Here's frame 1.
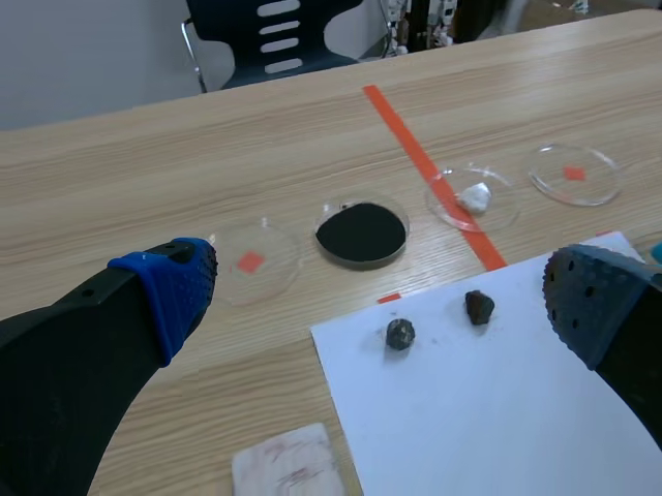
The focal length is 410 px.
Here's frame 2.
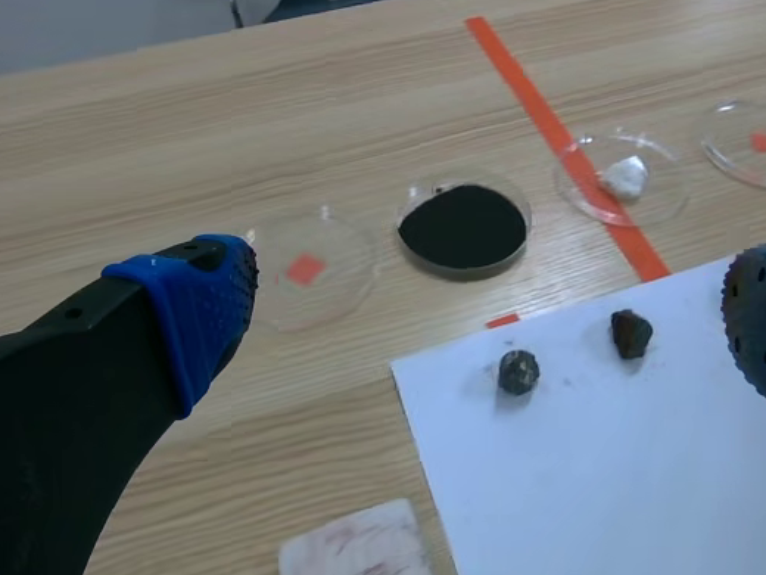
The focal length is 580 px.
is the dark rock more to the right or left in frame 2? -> right
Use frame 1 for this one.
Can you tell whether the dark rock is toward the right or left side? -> right
